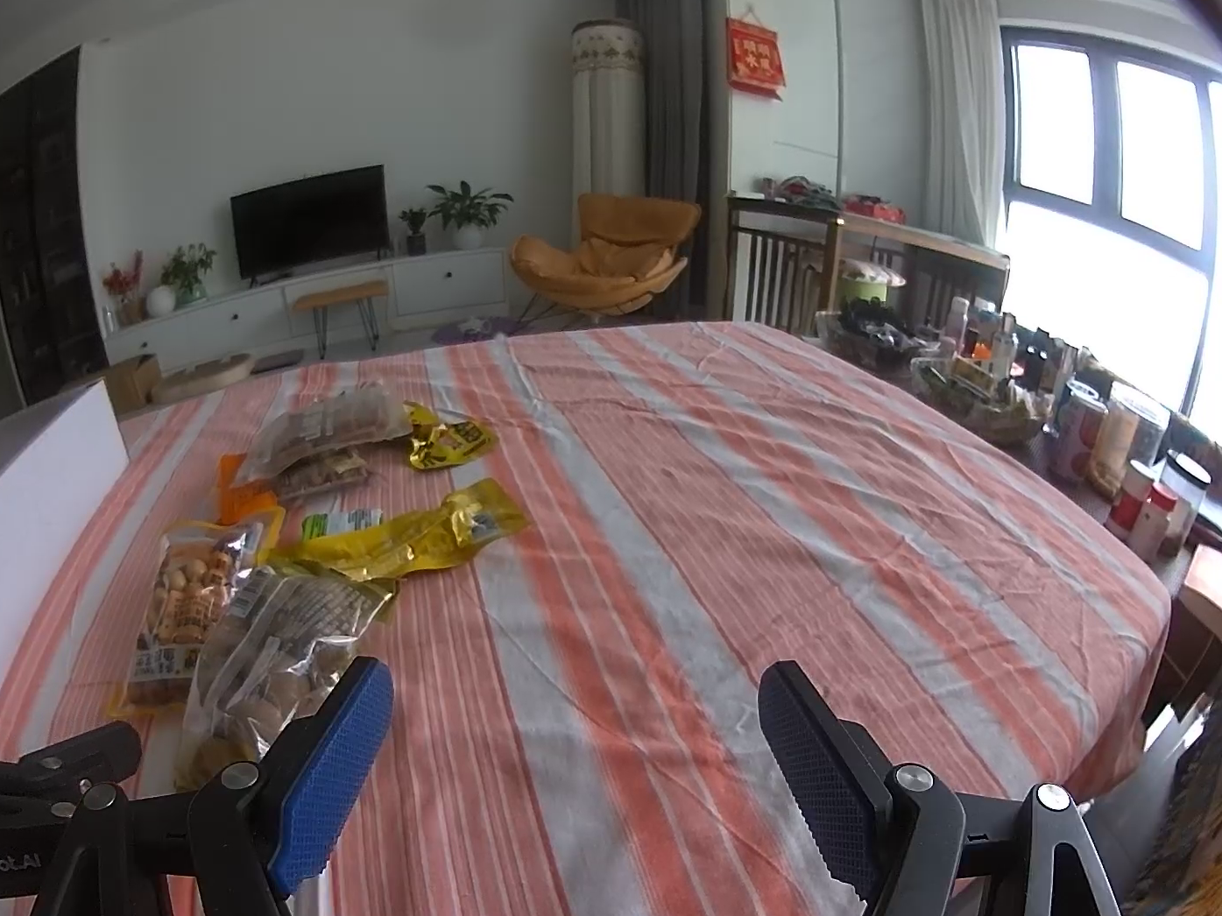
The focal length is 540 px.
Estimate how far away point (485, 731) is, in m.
0.176
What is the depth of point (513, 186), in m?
2.535
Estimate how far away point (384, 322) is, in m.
2.590
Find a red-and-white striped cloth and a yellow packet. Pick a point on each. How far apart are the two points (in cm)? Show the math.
Red-and-white striped cloth: at (575, 862), depth ~ 13.6 cm
Yellow packet: at (438, 443), depth ~ 35.4 cm
Offset across the image ~ 17.7 cm
Depth offset = 35.4 - 13.6 = 21.8 cm
Distance = sqrt(offset across the image**2 + depth offset**2) = sqrt(17.7**2 + 21.8**2) = 28.1 cm
